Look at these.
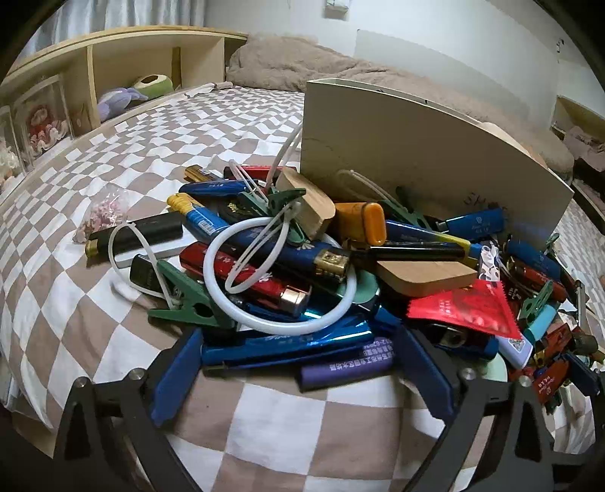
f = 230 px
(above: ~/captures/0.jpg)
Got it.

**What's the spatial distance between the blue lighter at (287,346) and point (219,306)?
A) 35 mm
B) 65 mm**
A)

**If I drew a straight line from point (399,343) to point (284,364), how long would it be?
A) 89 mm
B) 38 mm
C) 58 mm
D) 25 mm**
C)

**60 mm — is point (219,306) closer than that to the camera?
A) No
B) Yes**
A)

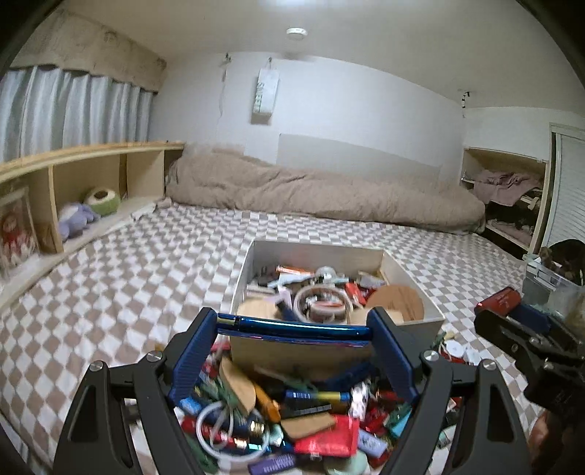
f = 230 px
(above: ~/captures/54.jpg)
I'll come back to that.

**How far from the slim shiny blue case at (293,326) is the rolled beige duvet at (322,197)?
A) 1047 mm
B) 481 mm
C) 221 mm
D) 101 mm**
A)

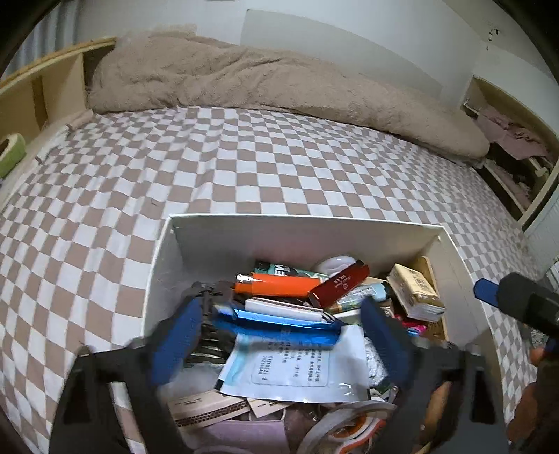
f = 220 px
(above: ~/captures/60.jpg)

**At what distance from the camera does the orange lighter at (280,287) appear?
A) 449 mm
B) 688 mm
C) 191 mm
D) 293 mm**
C)

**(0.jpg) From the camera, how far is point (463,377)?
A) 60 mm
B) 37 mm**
A)

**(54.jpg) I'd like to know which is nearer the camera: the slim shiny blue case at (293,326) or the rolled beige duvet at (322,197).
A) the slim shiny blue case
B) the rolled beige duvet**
A)

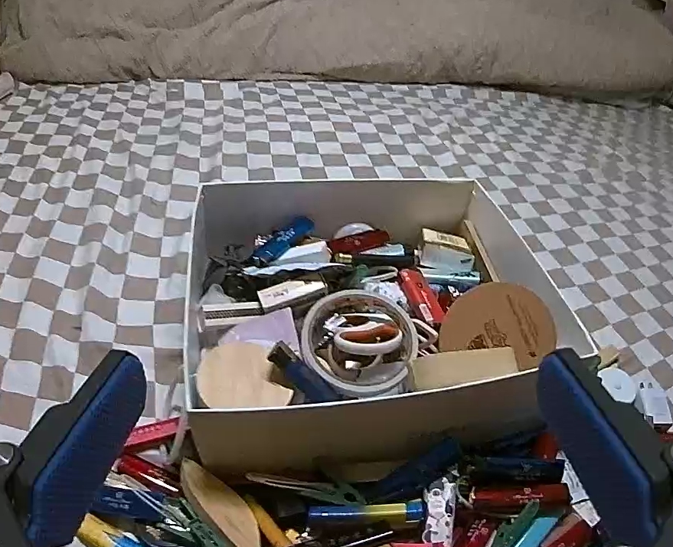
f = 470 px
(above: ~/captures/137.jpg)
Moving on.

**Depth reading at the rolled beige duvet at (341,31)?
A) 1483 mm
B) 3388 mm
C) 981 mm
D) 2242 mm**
C)

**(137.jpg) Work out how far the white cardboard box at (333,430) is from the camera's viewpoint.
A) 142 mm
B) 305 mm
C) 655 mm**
B)

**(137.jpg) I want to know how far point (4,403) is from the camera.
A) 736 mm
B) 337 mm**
B)

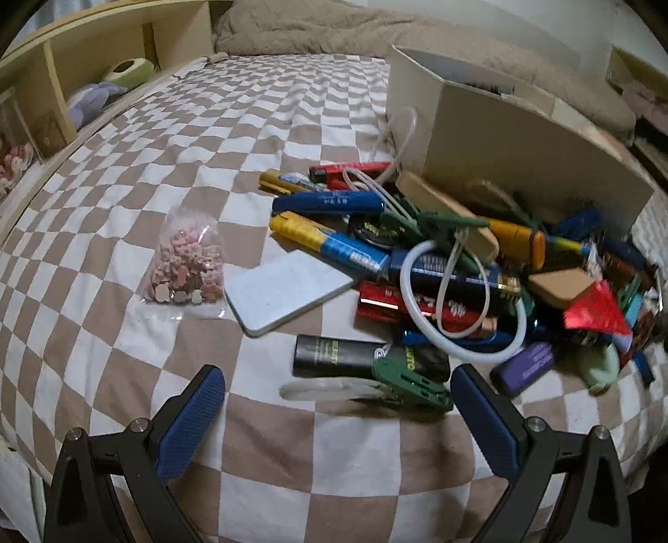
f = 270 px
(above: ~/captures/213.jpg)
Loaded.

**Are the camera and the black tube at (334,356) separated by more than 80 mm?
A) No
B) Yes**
B)

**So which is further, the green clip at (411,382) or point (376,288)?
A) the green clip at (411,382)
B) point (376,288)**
B)

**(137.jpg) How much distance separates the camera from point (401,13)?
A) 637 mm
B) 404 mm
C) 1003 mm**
C)

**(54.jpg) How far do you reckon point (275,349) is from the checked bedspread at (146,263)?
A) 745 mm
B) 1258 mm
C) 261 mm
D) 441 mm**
D)

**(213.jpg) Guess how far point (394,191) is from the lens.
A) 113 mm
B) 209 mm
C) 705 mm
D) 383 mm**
B)

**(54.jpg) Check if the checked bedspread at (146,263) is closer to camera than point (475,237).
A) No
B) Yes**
B)

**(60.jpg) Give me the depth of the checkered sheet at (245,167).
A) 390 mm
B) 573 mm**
A)

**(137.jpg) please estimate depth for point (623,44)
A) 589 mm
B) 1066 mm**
B)

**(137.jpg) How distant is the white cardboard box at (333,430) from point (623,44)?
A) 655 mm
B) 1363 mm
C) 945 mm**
B)

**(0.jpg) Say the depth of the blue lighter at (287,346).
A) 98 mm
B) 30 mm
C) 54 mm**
A)

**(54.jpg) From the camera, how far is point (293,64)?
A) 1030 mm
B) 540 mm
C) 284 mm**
A)

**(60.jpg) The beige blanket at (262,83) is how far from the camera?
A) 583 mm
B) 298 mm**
A)

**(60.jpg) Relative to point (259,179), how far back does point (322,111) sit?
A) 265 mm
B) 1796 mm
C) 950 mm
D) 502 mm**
A)

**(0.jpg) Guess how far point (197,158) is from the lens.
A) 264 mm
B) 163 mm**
A)

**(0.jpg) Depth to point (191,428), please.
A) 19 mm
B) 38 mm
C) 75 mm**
C)

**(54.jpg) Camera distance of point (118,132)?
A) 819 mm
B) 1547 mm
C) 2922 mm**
A)

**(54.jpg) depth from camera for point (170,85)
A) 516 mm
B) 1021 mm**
B)

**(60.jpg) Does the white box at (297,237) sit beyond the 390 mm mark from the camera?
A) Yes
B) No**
B)

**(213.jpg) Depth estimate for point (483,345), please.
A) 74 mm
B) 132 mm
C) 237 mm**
B)

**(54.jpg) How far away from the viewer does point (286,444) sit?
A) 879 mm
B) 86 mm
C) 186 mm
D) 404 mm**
C)

